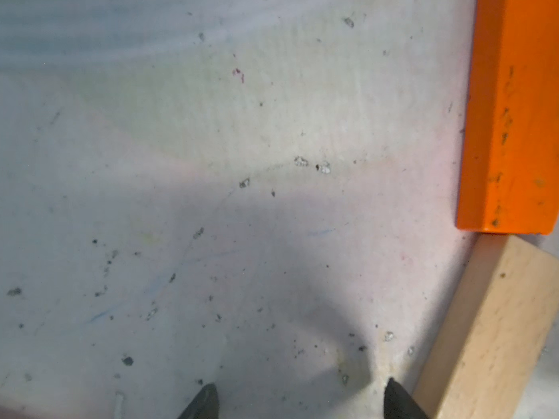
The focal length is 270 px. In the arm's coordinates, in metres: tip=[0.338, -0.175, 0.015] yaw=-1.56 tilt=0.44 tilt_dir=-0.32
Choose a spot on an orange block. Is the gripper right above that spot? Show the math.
Orange block: pixel (529, 15)
Spot straight below the gripper: (301, 384)
Gap right in the picture: about 0.070 m
Gap up in the picture: about 0.114 m
Picture right, in the arm's axes = (cos(yaw), sin(yaw)) = (cos(-1.56), sin(-1.56)) = (0.011, -1.000)
Picture up, in the arm's axes = (-sin(yaw), cos(yaw)) = (1.000, 0.011)
Move = gap right * picture right + gap up * picture up = 0.070 * (0.011, -1.000) + 0.114 * (1.000, 0.011) = (0.115, -0.069) m
Goal = tip + move = (0.338, -0.175) + (0.115, -0.069) = (0.453, -0.244) m
Length of the move = sqrt(0.115^2 + (-0.069)^2) = 0.134 m
Lined up (within 0.02 m)? 0.134 >= 0.02, so no
